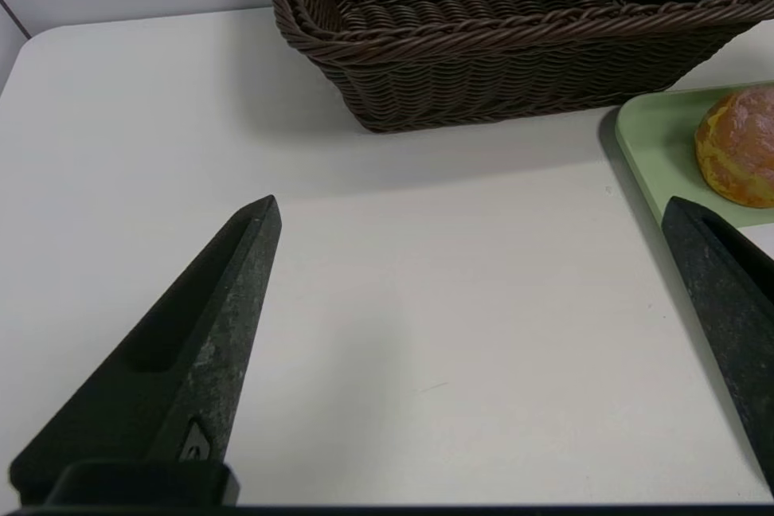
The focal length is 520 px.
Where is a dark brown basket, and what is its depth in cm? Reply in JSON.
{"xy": [459, 33], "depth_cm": 25.5}
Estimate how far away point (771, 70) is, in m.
0.388
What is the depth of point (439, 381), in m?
0.257
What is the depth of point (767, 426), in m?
0.083
